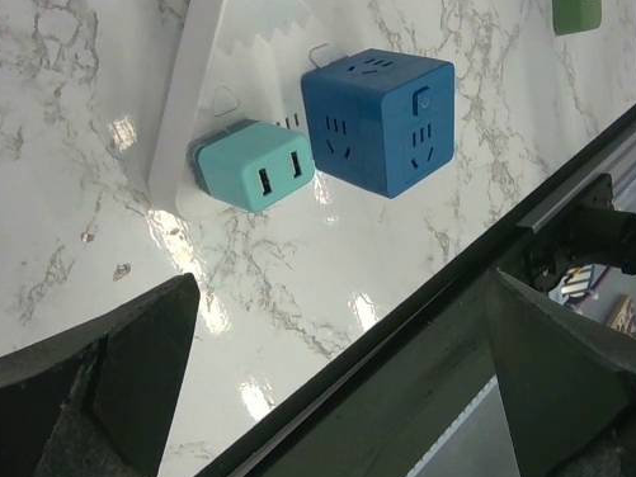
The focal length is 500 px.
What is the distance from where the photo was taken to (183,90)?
24.0 centimetres

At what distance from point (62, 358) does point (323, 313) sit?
0.275 meters

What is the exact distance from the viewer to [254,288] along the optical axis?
317 millimetres

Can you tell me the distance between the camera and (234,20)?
23.2 cm

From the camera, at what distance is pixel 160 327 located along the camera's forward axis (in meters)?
0.122

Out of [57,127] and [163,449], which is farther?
[57,127]

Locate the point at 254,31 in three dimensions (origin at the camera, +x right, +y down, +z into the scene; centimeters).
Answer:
(-3.1, -10.1, 24.0)

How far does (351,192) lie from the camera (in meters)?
0.353

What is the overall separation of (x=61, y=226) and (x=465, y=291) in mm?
339

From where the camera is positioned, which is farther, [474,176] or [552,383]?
[474,176]

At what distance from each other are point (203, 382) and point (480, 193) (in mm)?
290

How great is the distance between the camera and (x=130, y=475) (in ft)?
0.350

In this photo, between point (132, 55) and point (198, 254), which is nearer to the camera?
point (132, 55)

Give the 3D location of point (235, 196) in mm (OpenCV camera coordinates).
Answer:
(-36, -19, 221)

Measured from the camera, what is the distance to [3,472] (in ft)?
0.226

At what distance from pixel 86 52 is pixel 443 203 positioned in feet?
0.944

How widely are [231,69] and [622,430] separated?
0.218 metres

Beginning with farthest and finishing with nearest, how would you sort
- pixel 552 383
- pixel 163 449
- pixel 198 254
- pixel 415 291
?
pixel 415 291, pixel 198 254, pixel 163 449, pixel 552 383

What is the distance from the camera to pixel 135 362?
0.109 meters

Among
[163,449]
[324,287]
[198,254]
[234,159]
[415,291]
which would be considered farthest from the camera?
[415,291]

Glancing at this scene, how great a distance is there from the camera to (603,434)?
79mm

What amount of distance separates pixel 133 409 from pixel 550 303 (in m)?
0.095

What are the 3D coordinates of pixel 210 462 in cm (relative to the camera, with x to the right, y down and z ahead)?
(-6.7, 14.0, 31.8)
